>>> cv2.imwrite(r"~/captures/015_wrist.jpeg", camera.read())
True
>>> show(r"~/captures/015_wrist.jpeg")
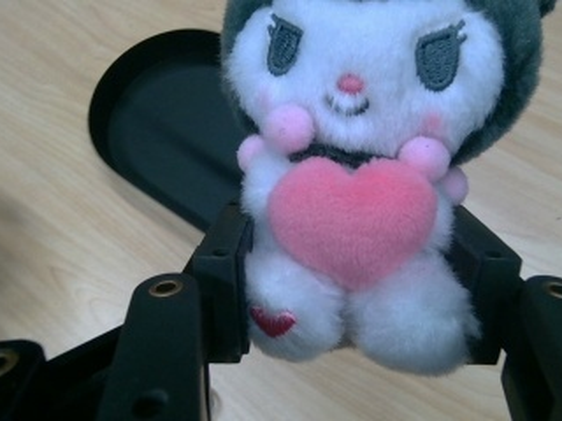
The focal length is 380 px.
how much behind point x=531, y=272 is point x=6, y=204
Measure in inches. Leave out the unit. 3.2
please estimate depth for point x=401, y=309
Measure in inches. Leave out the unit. 2.9
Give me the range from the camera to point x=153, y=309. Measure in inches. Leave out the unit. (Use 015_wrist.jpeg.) 2.6
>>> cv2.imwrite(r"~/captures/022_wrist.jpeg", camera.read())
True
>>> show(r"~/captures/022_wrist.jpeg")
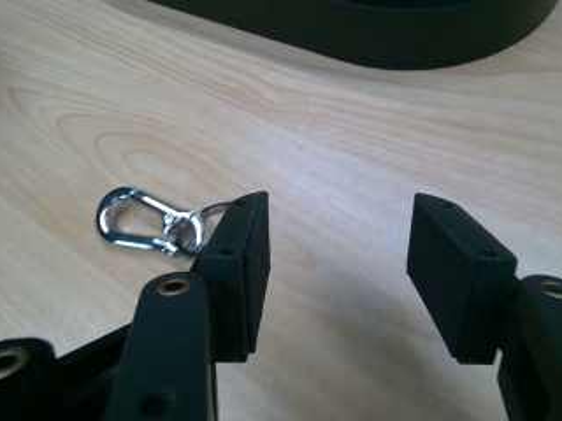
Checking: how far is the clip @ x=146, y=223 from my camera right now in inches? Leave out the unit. 6.2
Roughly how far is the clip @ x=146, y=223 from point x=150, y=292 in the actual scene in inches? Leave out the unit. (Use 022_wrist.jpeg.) 3.7
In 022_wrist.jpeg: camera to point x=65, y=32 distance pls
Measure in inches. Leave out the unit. 9.5
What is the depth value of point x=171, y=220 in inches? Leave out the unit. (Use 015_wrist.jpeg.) 12.7
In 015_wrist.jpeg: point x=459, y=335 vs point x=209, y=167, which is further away point x=209, y=167
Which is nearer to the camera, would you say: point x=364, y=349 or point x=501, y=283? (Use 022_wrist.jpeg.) point x=501, y=283
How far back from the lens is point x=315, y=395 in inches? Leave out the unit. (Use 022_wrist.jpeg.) 4.5
